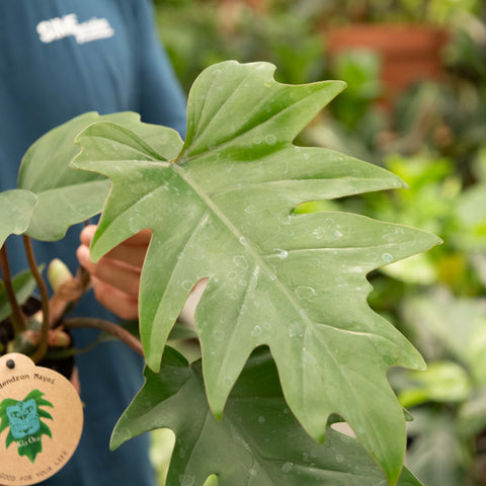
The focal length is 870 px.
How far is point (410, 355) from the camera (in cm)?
51.6
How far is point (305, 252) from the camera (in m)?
0.549
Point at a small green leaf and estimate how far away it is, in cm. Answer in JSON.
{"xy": [67, 181], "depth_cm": 61.7}
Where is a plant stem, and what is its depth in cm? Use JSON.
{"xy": [43, 300], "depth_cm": 62.0}
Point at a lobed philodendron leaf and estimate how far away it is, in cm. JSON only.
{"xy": [262, 250], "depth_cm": 55.5}
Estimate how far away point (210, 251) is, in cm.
55.7
